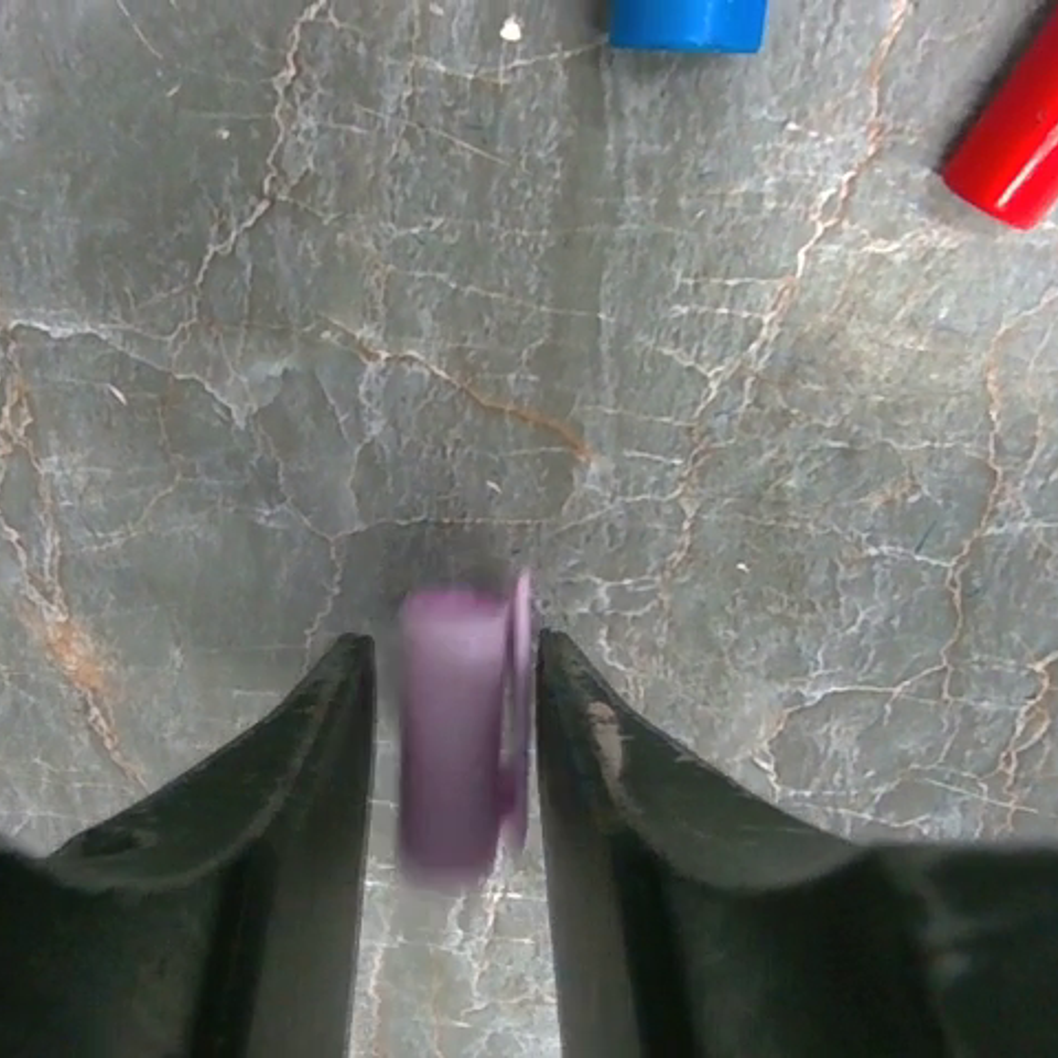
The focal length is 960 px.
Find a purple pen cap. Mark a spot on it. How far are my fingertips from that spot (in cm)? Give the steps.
Where the fingertips would meet: pixel (454, 651), depth ≈ 14.9 cm
Purple pen cap: pixel (468, 730), depth ≈ 13.2 cm
Ahead = object depth - fingertip depth = 13.2 - 14.9 = -1.7 cm
Right of the fingertips ≈ 0.2 cm
Down from the fingertips ≈ 0.9 cm
Distance = √(ahead² + right² + down²) = √((-1.7)² + 0.2² + 0.9²) = 1.9 cm
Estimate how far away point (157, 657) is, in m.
0.171
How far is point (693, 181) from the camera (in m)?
0.120
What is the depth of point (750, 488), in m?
0.137
